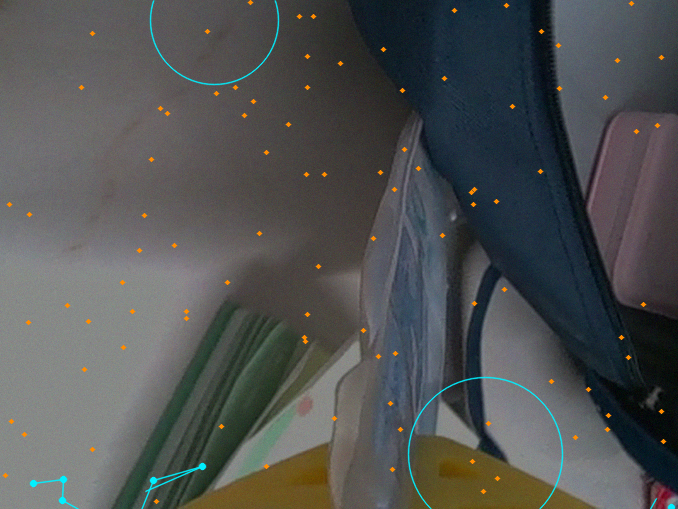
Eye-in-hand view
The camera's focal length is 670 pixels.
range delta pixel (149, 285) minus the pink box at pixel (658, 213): -2.3 inches
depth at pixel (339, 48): 9.7 inches
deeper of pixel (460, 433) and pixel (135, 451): pixel (460, 433)
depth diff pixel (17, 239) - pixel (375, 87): -2.9 inches
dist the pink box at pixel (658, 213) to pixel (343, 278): 5.2 inches
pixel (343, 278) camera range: 10.0 inches
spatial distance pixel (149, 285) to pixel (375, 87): 4.5 inches
